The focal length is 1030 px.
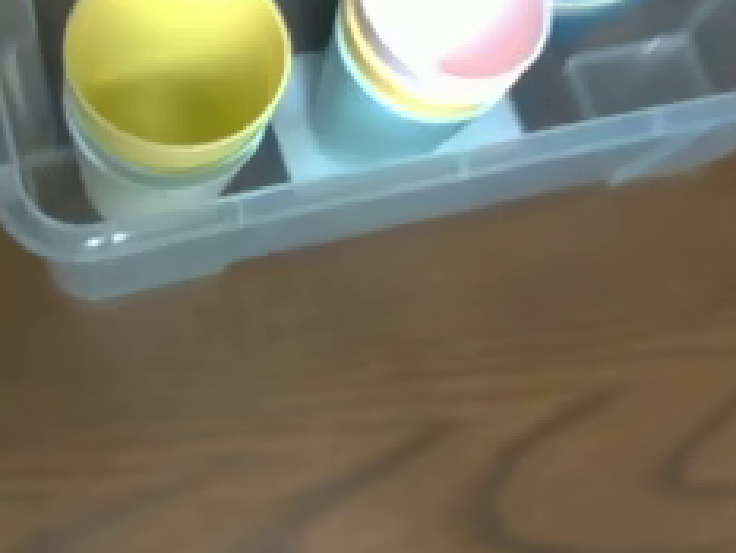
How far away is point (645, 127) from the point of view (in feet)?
1.242

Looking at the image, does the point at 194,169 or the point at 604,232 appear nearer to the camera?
the point at 194,169

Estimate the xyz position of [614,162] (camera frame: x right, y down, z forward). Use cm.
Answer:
(11.5, -5.4, 49.3)

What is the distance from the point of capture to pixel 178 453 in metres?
0.430

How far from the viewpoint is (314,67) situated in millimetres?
493

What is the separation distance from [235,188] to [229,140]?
0.441 feet

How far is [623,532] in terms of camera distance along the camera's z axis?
0.476m

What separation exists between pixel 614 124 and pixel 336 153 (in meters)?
0.138

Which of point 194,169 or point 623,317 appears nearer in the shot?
point 194,169

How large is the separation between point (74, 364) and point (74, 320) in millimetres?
19

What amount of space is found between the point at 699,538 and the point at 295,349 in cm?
20.3

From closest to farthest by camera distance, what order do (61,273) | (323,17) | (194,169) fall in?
(194,169) < (61,273) < (323,17)

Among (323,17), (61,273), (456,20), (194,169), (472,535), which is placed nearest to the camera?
(194,169)

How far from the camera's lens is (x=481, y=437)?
47.0 cm

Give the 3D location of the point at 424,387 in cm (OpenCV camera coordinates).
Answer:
(2.4, 4.9, 46.9)

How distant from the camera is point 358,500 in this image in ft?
1.465

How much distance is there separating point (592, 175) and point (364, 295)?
0.126m

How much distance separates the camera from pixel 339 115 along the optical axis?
0.437 m

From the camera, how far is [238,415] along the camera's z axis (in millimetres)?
442

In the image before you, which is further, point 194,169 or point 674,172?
point 674,172

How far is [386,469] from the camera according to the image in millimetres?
454

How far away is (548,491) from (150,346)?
0.188m

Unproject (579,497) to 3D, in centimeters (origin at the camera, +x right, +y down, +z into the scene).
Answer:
(9.3, 9.8, 47.5)
